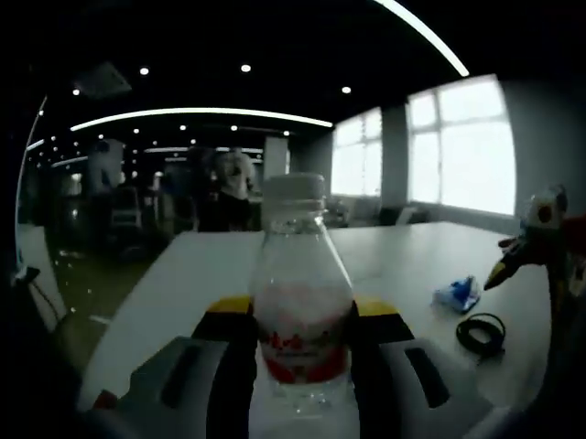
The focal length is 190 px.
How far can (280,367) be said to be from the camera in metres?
0.08

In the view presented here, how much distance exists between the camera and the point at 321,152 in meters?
5.21

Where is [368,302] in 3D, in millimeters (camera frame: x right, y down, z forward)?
(36, 47, 92)

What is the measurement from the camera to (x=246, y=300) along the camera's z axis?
10.2cm

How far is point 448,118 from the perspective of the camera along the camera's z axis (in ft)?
6.08

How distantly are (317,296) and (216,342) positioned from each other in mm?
49

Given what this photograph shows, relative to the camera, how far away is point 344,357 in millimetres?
87

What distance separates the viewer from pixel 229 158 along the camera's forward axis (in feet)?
8.08

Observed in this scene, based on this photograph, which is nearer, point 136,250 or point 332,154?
point 136,250

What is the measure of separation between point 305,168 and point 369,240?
5390 millimetres

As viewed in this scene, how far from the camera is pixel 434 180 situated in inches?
88.69

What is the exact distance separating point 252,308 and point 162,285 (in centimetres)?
42.0

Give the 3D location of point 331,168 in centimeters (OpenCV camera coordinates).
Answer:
(79.0, -115.9, 481.8)

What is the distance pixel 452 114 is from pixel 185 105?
16.065 feet

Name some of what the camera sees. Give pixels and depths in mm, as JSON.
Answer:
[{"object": "bottle", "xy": [301, 302], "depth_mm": 81}]

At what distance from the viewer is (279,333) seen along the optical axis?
8.0 centimetres

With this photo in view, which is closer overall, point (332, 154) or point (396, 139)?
point (396, 139)
